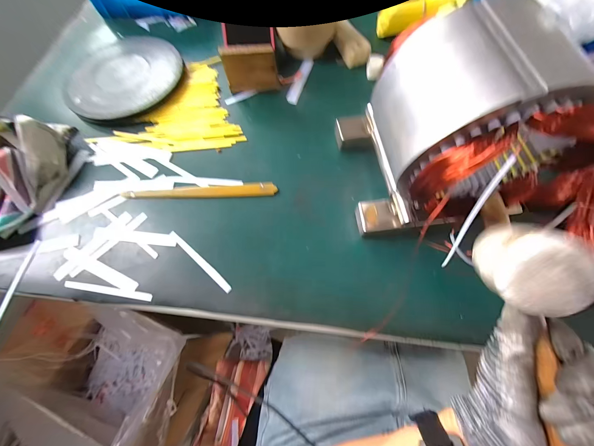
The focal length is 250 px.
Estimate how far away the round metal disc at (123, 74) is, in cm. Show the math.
Opposite edges: (68, 107), (179, 51)
True size ≈ 21.9 cm
Size in the image = √((179 − 68)² + (107 − 51)²) = 124 px
Distance from the camera = focal length × true size / size in the image = 250 × 21.9 / 124 = 44.2 cm
